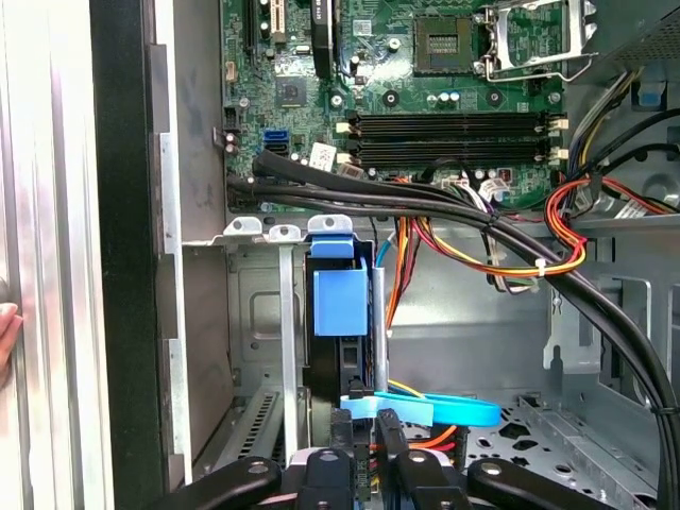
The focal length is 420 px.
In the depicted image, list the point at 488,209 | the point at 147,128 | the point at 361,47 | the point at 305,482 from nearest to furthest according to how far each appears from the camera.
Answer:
the point at 305,482 < the point at 147,128 < the point at 488,209 < the point at 361,47

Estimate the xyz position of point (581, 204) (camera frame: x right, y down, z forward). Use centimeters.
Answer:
(17.6, -4.0, 30.4)

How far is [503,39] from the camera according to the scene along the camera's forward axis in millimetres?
297

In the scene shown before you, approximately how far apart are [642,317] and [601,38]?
180 mm

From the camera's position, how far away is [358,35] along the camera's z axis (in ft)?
0.995

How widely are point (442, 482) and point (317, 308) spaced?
8.3 cm

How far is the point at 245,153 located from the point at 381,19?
0.455 ft

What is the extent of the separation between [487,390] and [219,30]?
13.38 inches

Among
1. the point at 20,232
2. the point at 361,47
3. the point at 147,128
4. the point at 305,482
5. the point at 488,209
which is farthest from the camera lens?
the point at 20,232

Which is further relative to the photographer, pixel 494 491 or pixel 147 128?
pixel 147 128

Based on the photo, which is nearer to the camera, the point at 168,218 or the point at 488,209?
the point at 168,218

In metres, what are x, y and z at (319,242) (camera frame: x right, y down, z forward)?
(-0.008, -0.007, 0.162)

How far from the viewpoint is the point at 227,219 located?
305mm

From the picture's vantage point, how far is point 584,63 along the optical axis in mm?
283

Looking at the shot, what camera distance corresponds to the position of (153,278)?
150 mm

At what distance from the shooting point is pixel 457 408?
6.56 inches

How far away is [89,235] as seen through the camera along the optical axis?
32.5cm

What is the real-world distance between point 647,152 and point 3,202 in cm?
49.7

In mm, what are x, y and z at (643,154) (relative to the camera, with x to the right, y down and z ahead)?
(230, -80, 316)

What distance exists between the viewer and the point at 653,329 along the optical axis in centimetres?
22.1

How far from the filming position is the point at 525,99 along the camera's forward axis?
305 millimetres

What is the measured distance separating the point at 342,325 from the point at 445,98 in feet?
0.678
